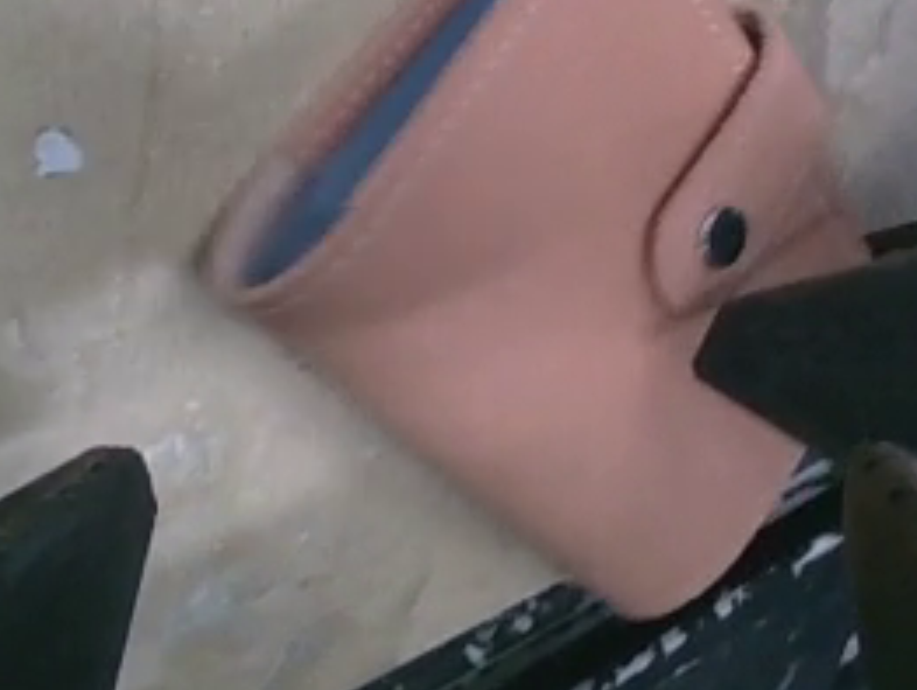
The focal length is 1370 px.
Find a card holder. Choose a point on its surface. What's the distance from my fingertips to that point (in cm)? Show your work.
Where the fingertips would meet: at (491, 476), depth ≈ 14.8 cm
Card holder: at (498, 232), depth ≈ 17.4 cm
Forward = object depth − fingertip depth = 17.4 − 14.8 = 2.6 cm
Right of the fingertips ≈ -0.1 cm
Down from the fingertips ≈ -2.7 cm
Straight-line distance = √(forward² + right² + down²) = √(2.6² + (-0.1)² + (-2.7)²) = 3.7 cm
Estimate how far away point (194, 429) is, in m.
0.174
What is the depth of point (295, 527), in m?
0.191
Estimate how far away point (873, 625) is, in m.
0.133
